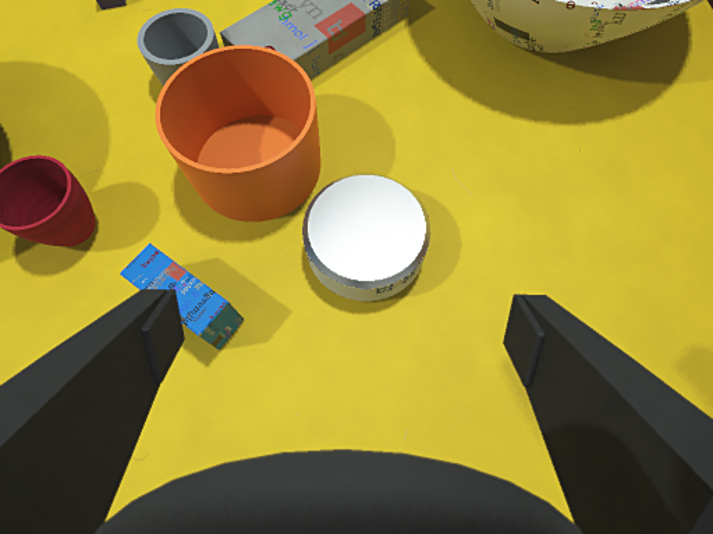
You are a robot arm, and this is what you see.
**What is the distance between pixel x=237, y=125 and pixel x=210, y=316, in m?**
~0.175 metres.

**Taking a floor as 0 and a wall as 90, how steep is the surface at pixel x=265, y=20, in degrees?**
~0 degrees.

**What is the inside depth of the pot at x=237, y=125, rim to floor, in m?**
~0.065 metres.

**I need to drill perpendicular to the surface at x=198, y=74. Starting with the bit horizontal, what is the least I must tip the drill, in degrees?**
~1 degree.

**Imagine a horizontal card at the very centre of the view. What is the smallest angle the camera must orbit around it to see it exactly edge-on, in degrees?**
~68 degrees.

